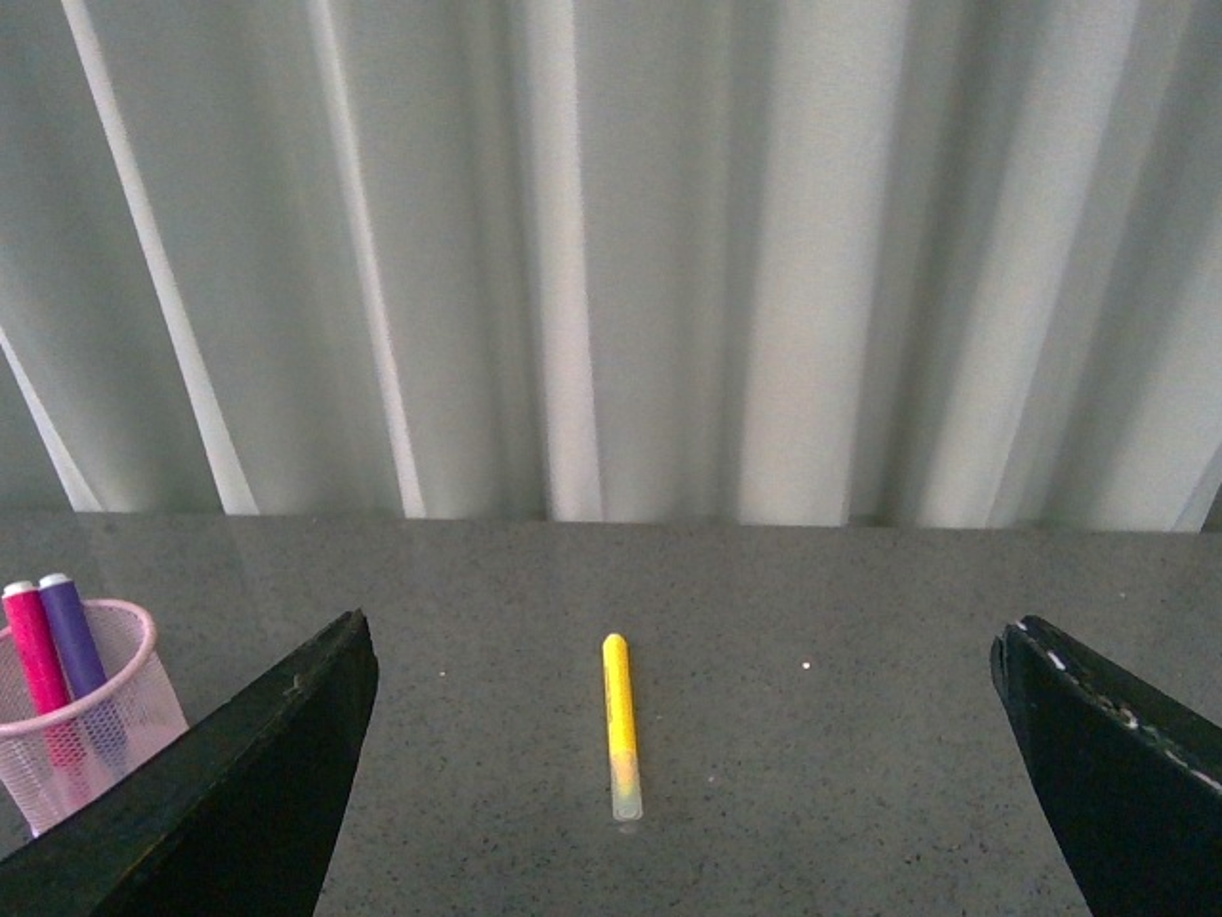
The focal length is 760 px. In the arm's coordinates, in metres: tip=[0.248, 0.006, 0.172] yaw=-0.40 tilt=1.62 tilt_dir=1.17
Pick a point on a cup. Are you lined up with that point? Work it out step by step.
Cup: at (86, 717)
Spot straight below the gripper: below the picture
Gap right in the picture ≈ -0.249 m
Gap up in the picture ≈ 0.170 m
Picture right, in the arm's axes = (cos(yaw), sin(yaw)) = (cos(-0.40), sin(-0.40)) = (0.921, -0.389)
Picture up, in the arm's axes = (-sin(yaw), cos(yaw)) = (0.389, 0.921)
Move = gap right × picture right + gap up × picture up = -0.249 × (0.921, -0.389) + 0.170 × (0.389, 0.921) = (-0.163, 0.253) m
Goal = tip + move = (0.248, 0.006) + (-0.163, 0.253) = (0.085, 0.259) m
Length of the move = √((-0.163)² + 0.253²) = 0.301 m
Lined up (within 0.02 m)? 0.301 ≥ 0.02, so no
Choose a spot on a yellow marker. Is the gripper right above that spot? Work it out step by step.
Yellow marker: at (621, 726)
Spot straight below the gripper: below the picture
Gap right in the picture ≈ -0.011 m
Gap up in the picture ≈ 0.247 m
Picture right, in the arm's axes = (cos(yaw), sin(yaw)) = (cos(-0.40), sin(-0.40)) = (0.921, -0.389)
Picture up, in the arm's axes = (-sin(yaw), cos(yaw)) = (0.389, 0.921)
Move = gap right × picture right + gap up × picture up = -0.011 × (0.921, -0.389) + 0.247 × (0.389, 0.921) = (0.086, 0.232) m
Goal = tip + move = (0.248, 0.006) + (0.086, 0.232) = (0.334, 0.238) m
Length of the move = √(0.086² + 0.232²) = 0.247 m
Lined up (within 0.02 m)? 0.247 ≥ 0.02, so no
